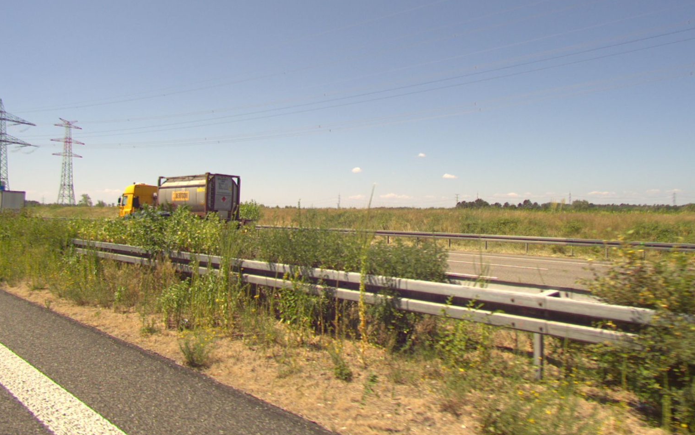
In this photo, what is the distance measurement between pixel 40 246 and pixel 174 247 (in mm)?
5629

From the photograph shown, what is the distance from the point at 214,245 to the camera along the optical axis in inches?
287

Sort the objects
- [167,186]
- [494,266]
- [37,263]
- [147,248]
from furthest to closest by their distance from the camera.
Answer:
[167,186]
[37,263]
[147,248]
[494,266]

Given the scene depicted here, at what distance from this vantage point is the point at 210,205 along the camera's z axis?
2754cm

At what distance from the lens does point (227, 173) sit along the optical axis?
88.2 feet

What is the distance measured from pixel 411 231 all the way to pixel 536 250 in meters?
8.43

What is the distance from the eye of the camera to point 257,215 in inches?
1126

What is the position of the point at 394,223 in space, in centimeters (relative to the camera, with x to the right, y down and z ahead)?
(308, 35, 3067)

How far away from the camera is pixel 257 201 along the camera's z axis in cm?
2847

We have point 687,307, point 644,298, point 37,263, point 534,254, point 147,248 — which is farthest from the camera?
point 534,254

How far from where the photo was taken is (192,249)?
24.6ft

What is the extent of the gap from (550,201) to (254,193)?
57.4 feet

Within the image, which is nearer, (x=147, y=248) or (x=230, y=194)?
(x=147, y=248)

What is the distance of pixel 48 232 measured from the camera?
10986 mm

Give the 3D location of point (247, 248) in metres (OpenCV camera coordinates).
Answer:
(-1.59, 0.48, 7.30)

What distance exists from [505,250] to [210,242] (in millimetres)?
19747

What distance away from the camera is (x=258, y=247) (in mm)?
6438

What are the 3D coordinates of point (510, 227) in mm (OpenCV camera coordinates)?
(9035, 534, 25764)

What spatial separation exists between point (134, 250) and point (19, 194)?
61034mm

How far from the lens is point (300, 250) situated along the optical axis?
20.6 feet

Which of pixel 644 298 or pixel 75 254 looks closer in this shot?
pixel 644 298

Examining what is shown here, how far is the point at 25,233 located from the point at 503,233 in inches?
865

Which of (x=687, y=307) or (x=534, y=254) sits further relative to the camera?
(x=534, y=254)
